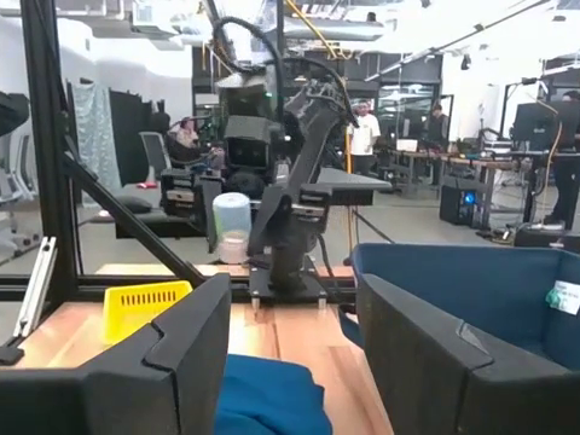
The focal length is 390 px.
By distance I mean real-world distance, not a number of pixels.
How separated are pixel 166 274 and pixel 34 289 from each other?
0.208 m

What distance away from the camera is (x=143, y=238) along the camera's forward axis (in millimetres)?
592

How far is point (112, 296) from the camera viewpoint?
20.45 inches

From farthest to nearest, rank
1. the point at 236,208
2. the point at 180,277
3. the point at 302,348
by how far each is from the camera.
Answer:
the point at 180,277 > the point at 302,348 > the point at 236,208

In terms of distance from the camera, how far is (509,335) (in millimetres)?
522

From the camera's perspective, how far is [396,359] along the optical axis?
8.5 centimetres

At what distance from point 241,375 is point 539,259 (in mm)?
406

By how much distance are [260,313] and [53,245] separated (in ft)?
1.091

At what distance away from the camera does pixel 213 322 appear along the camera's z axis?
0.255 feet

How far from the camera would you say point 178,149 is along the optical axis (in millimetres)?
3820

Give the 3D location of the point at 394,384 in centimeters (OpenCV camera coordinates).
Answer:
(2.3, 3.7, 8.7)

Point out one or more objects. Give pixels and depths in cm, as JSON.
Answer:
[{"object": "yellow tray", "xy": [148, 303], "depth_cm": 54.3}, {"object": "bottle", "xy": [231, 226], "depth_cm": 37.4}]

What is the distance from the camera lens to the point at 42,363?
0.443 m

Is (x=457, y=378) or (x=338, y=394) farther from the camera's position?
(x=338, y=394)

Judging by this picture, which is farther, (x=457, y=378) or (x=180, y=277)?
(x=180, y=277)

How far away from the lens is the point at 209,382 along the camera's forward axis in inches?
3.01

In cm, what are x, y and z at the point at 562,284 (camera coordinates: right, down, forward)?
(33.4, 8.3, 50.2)

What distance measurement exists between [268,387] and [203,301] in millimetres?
270
